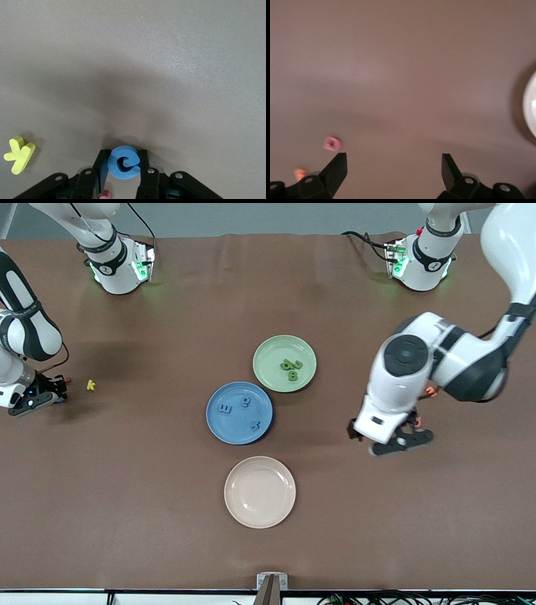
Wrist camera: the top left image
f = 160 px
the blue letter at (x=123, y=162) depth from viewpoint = 14.6cm
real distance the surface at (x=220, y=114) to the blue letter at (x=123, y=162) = 9.7cm
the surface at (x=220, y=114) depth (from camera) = 14.4cm
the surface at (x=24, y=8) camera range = 13.4cm
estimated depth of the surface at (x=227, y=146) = 14.9cm
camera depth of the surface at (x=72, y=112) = 14.9cm
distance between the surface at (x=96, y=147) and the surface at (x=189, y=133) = 8.8cm
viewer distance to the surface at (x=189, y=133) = 14.8cm
